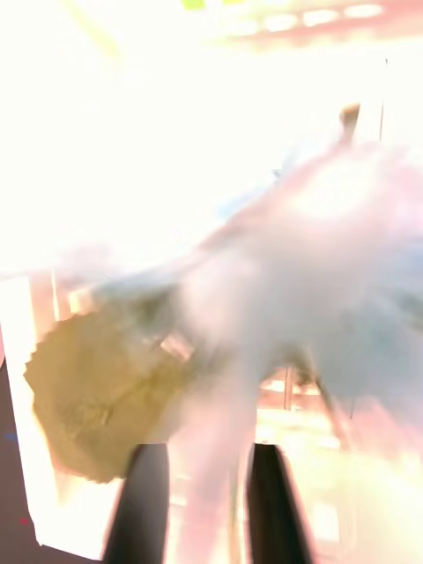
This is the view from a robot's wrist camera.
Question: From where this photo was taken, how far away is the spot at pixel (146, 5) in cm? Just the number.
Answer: 20.9

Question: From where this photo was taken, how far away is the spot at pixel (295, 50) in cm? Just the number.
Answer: 22.9

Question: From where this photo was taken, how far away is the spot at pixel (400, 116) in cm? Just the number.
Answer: 22.3

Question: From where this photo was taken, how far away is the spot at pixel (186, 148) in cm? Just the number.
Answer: 25.6

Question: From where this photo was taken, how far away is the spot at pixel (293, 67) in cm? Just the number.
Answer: 23.2

